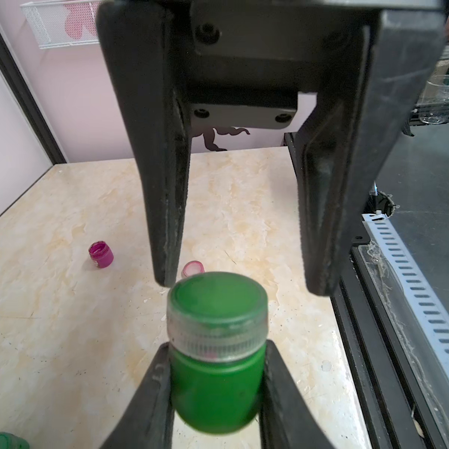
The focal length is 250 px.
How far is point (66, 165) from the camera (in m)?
0.776
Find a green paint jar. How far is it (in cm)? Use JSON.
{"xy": [215, 303], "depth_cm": 7.7}
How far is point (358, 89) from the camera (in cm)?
7.0
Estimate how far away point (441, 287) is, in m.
0.339
